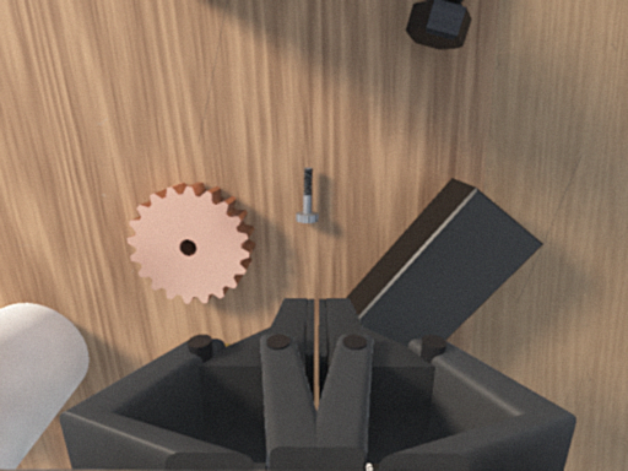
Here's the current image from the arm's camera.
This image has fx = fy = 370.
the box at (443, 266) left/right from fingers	Right 5cm
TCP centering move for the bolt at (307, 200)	Left 0cm; up 2cm
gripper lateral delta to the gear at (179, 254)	Left 6cm
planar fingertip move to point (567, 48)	Right 9cm; up 8cm
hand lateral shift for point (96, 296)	Left 11cm
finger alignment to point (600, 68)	Right 11cm; up 7cm
